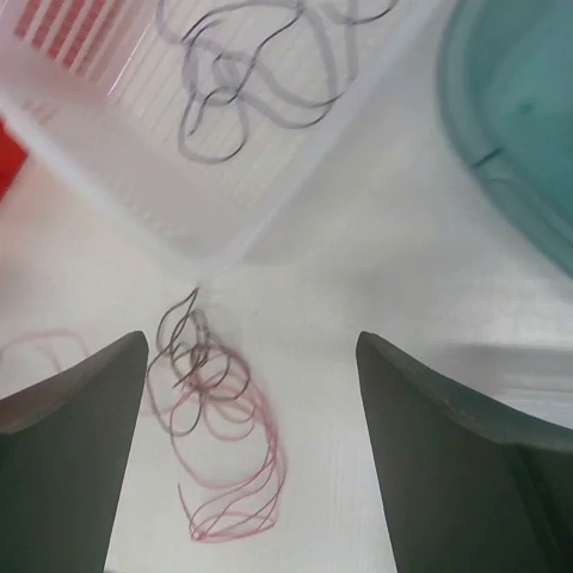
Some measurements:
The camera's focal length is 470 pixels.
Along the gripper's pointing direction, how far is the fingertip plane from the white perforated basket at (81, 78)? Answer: Roughly 31.0 cm
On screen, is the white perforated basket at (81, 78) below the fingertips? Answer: No
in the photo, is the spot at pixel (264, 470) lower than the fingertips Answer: Yes
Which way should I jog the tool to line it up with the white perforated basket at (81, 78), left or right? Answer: Left
